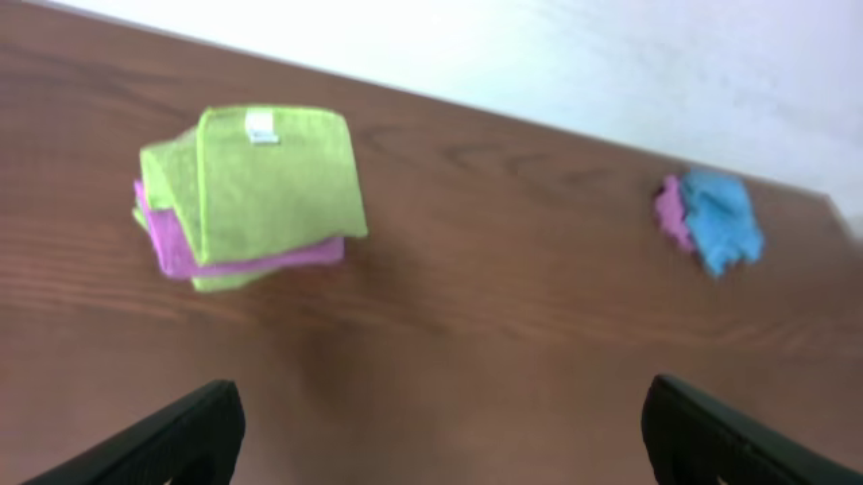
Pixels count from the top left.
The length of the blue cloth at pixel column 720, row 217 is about 15 cm.
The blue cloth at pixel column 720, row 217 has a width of 10 cm.
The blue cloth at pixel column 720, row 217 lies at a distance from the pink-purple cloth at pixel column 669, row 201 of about 7 cm.
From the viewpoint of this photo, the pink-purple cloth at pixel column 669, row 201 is 67 cm away.
